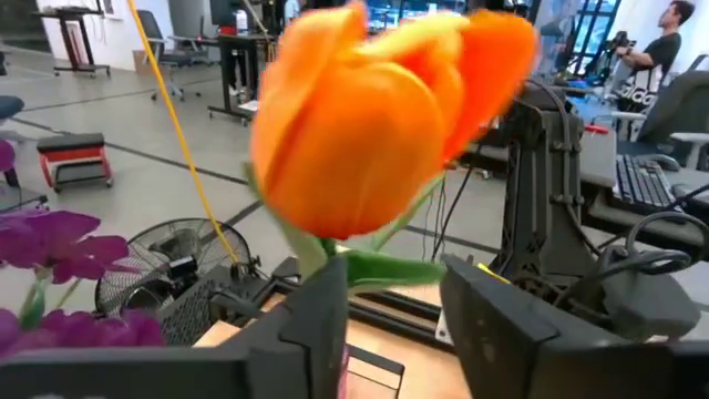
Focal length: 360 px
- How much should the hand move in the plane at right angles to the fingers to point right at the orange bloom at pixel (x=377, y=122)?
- Left by 5 mm, up by 44 mm.
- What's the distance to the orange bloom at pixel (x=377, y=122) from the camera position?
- Approximately 86 mm.
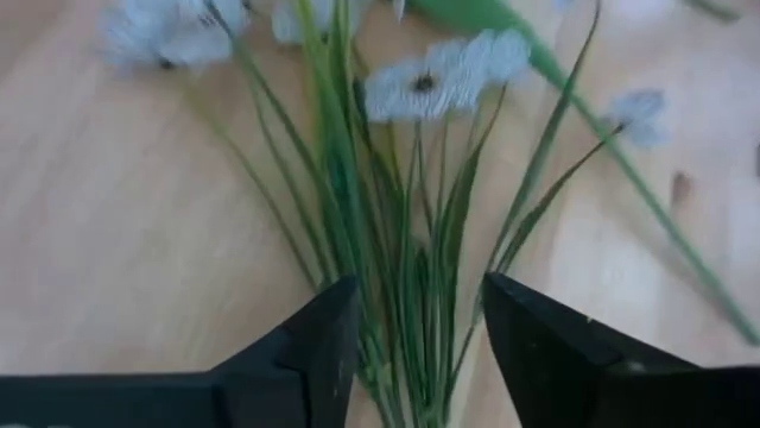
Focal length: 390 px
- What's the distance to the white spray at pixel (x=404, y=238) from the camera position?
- Approximately 159 mm.
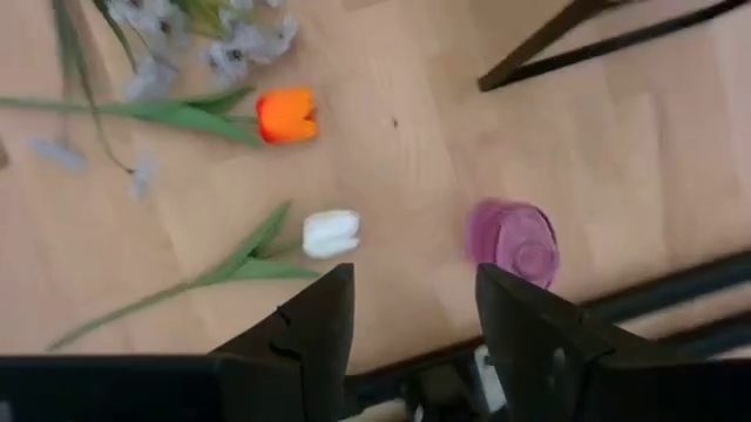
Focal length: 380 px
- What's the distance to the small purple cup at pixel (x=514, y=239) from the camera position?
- Approximately 256 mm.
